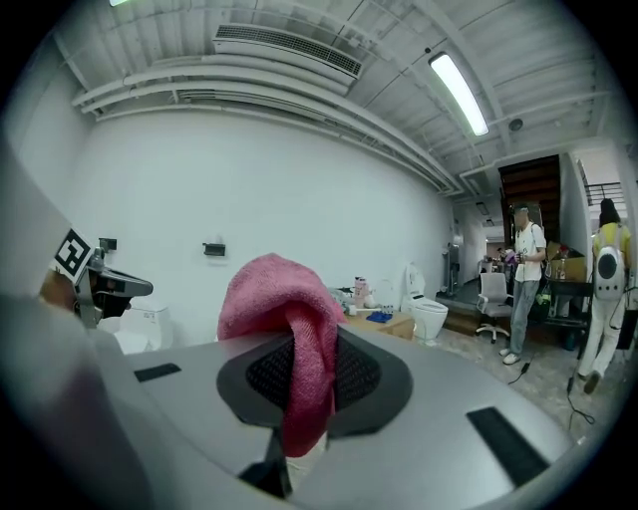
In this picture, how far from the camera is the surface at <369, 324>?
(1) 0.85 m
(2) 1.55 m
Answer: (1) 0.85 m
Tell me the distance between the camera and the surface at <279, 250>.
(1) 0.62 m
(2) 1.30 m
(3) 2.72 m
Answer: (2) 1.30 m
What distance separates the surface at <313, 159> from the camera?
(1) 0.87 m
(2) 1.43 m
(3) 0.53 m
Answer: (2) 1.43 m
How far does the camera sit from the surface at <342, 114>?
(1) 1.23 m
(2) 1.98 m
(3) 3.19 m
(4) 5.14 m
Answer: (1) 1.23 m
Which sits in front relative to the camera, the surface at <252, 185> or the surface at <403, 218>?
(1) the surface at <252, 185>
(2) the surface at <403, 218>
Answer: (1) the surface at <252, 185>
